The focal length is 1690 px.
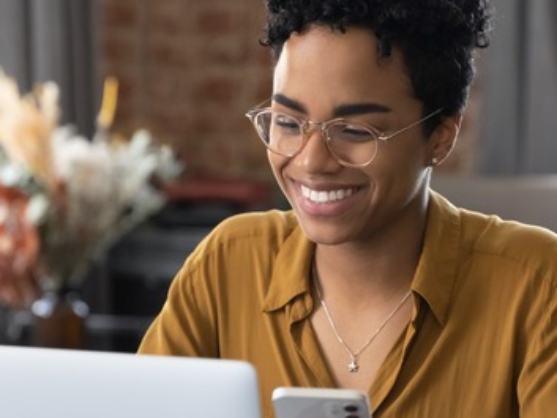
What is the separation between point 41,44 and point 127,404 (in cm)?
329

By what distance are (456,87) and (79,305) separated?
2364 millimetres

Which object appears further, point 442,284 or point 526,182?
point 526,182

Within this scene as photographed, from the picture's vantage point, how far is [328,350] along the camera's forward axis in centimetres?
200

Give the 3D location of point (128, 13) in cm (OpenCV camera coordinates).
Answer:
(-45, -58, 509)

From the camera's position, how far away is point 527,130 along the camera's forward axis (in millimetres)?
4287

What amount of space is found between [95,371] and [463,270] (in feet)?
2.30

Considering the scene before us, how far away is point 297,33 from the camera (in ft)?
6.32

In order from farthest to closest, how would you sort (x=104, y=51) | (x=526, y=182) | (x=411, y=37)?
1. (x=104, y=51)
2. (x=526, y=182)
3. (x=411, y=37)

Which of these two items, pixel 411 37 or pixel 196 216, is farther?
pixel 196 216

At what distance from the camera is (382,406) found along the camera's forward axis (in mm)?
1929

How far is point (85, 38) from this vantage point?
15.4 ft

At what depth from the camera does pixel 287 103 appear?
190 cm

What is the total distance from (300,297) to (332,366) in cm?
9

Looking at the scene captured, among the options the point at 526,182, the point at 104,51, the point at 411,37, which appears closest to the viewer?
the point at 411,37

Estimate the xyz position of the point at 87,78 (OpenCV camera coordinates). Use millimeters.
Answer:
(-527, -361, 4698)

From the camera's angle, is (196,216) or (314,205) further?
(196,216)

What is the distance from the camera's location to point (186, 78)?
16.7 ft

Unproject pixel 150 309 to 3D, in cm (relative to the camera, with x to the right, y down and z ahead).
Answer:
(-35, 27, 458)

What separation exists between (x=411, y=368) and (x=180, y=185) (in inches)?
108

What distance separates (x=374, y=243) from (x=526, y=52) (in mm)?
2388

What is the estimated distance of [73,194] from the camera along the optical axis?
4135 mm

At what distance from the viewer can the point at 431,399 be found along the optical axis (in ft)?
6.31
